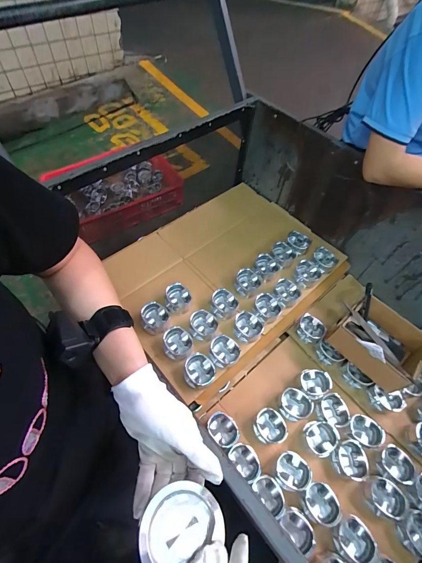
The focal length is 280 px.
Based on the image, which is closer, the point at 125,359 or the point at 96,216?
the point at 125,359

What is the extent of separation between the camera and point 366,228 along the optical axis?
822mm

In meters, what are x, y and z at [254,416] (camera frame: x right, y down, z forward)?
(0.110, 0.343, 0.724)

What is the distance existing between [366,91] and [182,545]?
3.122 ft

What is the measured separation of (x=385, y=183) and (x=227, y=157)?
47.87 inches

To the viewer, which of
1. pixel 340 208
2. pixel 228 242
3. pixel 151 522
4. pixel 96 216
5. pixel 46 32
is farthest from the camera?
pixel 46 32

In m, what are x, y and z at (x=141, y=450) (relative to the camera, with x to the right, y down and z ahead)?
(-0.080, 0.193, 0.326)

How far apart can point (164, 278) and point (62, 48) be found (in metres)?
2.036

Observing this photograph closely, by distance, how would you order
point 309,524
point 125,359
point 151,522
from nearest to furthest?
point 151,522 → point 125,359 → point 309,524

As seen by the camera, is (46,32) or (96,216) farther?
(46,32)

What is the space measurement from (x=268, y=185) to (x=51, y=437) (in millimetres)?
949

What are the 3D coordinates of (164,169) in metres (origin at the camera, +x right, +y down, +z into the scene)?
(-0.281, -0.673, 1.707)

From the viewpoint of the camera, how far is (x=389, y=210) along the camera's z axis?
0.740m

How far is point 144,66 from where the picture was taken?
2.202m

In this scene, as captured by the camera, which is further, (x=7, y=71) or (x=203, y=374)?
(x=7, y=71)

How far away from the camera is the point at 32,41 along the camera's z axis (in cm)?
179.2

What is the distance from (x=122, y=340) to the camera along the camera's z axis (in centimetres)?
33.0

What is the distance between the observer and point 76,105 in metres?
2.143

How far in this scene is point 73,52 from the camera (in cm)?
193.2

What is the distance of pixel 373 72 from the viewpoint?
74.5 cm

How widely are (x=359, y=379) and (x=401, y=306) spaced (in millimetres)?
295

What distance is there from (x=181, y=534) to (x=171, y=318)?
1.814 feet

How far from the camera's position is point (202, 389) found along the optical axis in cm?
68.7
